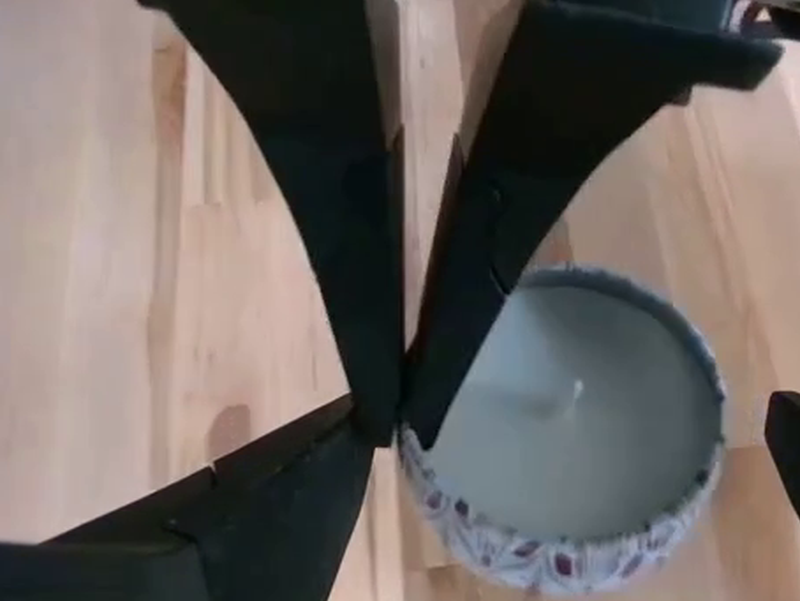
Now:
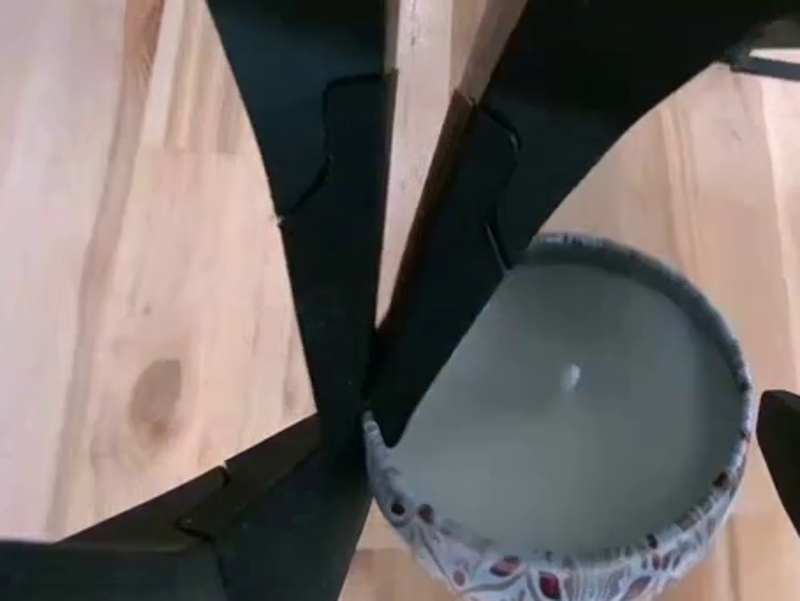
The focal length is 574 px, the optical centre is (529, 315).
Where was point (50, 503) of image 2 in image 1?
hidden
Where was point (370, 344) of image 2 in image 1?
moved
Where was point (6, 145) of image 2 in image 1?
[65, 223]
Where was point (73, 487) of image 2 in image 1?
hidden
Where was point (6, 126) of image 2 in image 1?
[62, 205]
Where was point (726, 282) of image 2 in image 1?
[769, 253]
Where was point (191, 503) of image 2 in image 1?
on the gripper
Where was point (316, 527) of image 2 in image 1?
on the gripper
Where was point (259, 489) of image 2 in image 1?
on the gripper
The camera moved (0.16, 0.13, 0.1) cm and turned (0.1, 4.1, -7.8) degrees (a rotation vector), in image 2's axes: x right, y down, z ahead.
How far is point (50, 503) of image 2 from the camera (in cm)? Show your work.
Match in image 1: hidden, so can't triangulate
Estimated depth ~ 20.6 cm
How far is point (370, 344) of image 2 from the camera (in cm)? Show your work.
Match in image 1: it moved, so can't triangulate
Estimated depth ~ 7.6 cm
